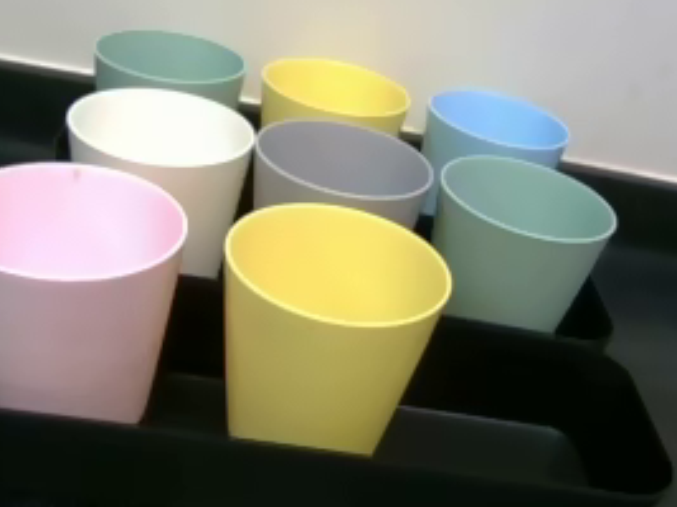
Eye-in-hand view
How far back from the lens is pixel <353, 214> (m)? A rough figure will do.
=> around 0.31 m
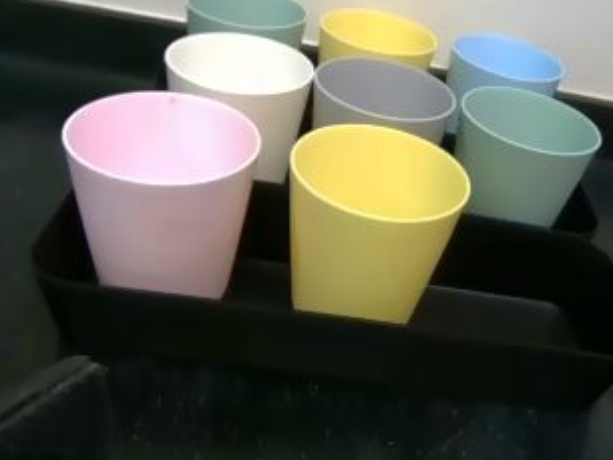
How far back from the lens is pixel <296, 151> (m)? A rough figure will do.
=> around 0.27 m
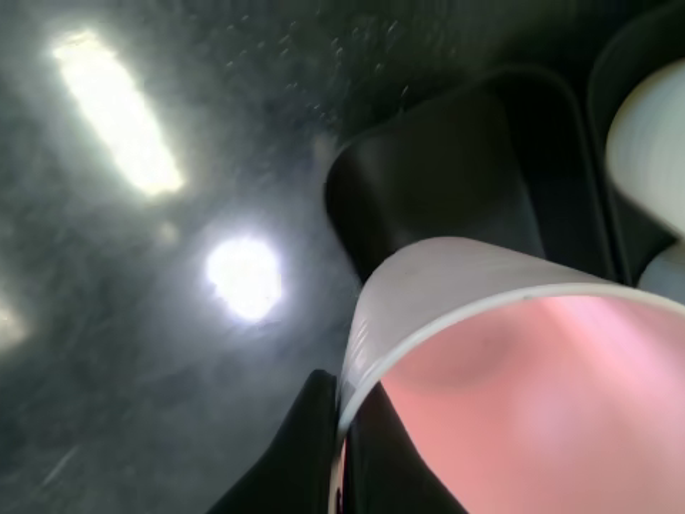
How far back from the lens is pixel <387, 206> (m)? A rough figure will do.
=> around 0.20 m
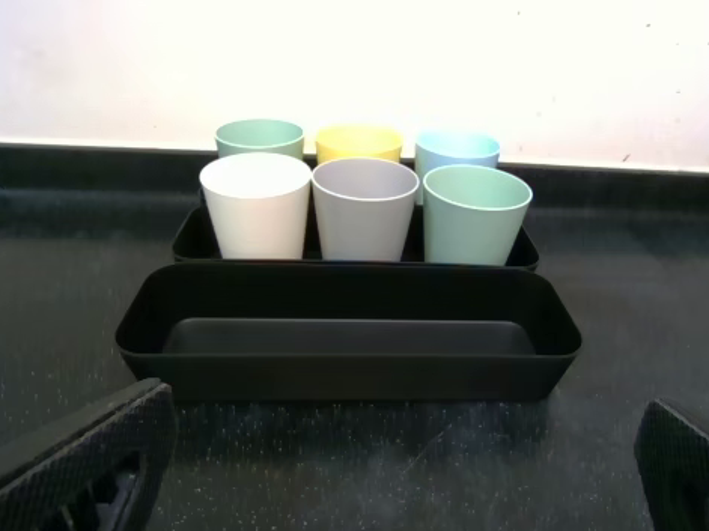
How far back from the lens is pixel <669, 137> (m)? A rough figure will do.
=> around 0.50 m
